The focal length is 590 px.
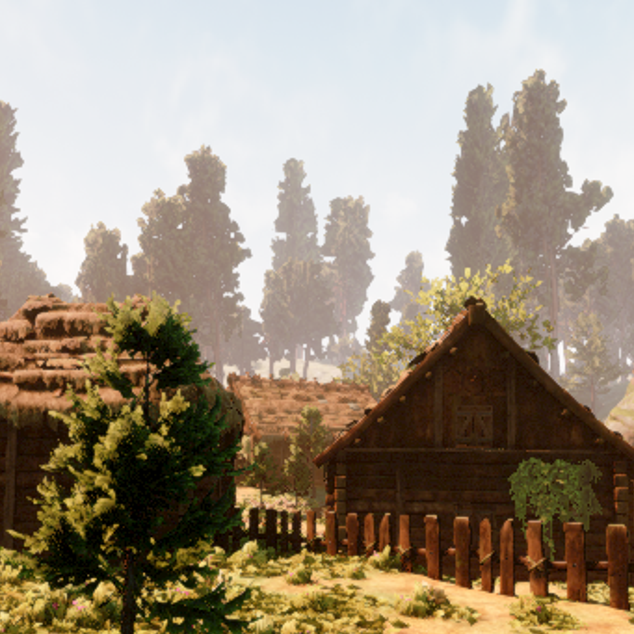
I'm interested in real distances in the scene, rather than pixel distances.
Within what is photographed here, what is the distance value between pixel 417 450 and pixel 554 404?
4.18 metres

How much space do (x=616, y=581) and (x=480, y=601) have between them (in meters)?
2.02

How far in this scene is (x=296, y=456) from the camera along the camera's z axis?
30.9 metres

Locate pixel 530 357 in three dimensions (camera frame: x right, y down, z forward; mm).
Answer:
(6014, 1314, 17015)

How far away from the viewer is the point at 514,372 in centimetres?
1739

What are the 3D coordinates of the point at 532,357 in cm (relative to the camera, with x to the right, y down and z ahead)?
(628, 136, 1762)

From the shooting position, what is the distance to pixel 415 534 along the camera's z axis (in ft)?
54.1

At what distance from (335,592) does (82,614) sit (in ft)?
12.4

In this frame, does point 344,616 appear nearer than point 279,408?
Yes

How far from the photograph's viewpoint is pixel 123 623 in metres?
4.57

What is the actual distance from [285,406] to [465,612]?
3559cm

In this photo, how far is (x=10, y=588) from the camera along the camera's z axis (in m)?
8.85

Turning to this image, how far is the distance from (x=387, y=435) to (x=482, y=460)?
9.19 feet

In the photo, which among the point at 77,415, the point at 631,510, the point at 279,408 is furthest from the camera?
the point at 279,408

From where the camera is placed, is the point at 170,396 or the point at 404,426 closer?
the point at 170,396

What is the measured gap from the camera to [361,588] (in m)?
9.12

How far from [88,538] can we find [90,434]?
1.21 meters

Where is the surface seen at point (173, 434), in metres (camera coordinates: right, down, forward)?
(-1.20, 1.01, 4.83)

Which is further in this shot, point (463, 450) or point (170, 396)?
point (463, 450)

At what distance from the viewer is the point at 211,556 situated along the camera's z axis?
35.6 ft

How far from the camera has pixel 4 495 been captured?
12429 millimetres

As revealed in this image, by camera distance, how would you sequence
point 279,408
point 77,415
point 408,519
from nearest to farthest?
point 77,415 → point 408,519 → point 279,408

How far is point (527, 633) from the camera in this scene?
6.95 metres
